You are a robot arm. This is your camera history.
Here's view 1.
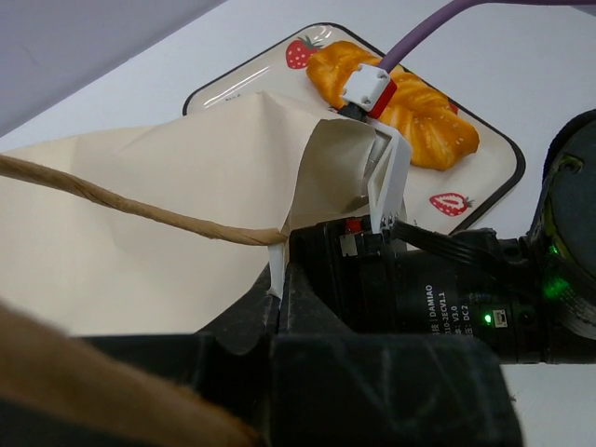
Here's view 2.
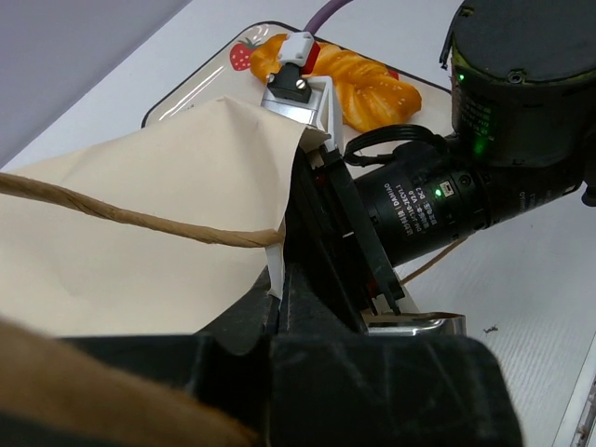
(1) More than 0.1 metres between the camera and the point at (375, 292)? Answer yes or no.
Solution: Yes
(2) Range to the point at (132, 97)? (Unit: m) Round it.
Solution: 0.53
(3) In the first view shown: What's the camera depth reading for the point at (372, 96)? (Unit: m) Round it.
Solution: 0.17
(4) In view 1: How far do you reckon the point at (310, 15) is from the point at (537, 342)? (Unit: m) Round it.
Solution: 0.55
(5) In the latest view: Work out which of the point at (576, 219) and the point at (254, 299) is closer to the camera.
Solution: point at (254, 299)
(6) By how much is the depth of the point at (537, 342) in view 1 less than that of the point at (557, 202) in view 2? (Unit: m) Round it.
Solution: 0.22
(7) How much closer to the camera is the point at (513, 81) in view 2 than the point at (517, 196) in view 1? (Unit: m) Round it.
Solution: 0.27
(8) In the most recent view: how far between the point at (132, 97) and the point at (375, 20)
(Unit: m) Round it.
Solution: 0.37
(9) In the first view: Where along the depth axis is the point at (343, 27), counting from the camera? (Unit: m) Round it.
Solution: 0.52
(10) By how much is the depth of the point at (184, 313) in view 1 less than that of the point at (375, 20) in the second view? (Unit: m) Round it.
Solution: 0.20
